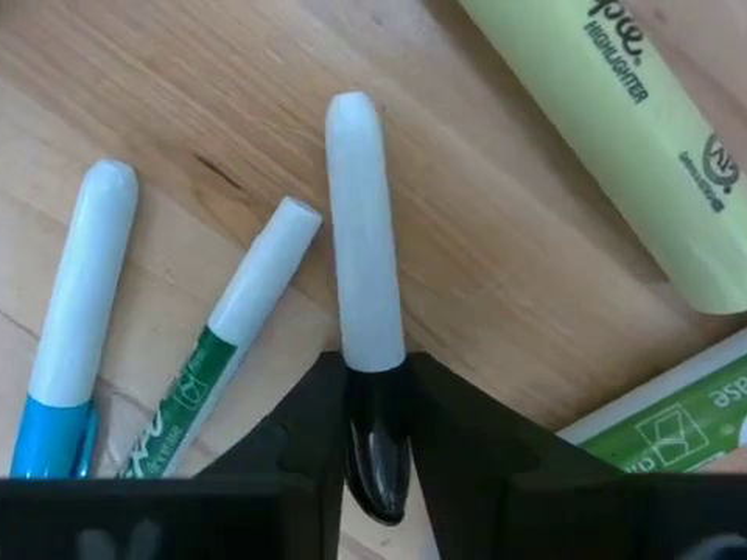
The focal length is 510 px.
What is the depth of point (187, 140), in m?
0.096
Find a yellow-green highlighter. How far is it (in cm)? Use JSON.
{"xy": [596, 77], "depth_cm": 7.5}
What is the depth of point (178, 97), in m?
0.094
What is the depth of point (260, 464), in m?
0.061
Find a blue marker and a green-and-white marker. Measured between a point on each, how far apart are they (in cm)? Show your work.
Blue marker: pixel (56, 434), depth: about 10.7 cm
Green-and-white marker: pixel (271, 262), depth: about 9.8 cm
Offset across the image: about 5.9 cm
Depth offset = 10.7 - 9.8 = 0.9 cm
Total distance = sqrt(offset across the image^2 + depth offset^2) = sqrt(5.9^2 + 0.9^2) = 6.0 cm
